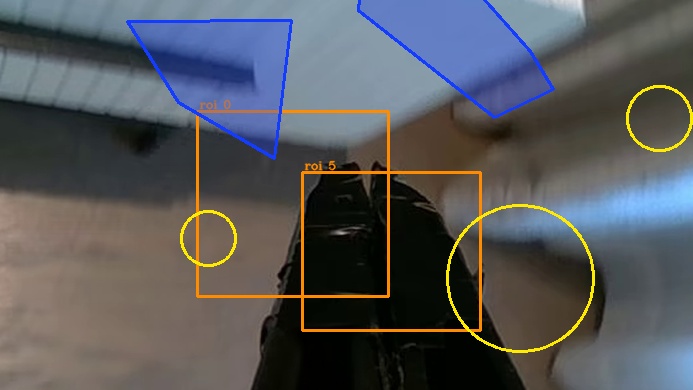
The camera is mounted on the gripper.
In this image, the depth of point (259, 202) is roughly 802 mm.
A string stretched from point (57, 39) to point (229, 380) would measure 405 mm.
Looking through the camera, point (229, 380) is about 744 mm away.
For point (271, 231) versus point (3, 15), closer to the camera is point (3, 15).
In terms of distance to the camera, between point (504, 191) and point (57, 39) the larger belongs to point (504, 191).
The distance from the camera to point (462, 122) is 949 mm.
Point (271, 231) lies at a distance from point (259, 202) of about 32 mm.
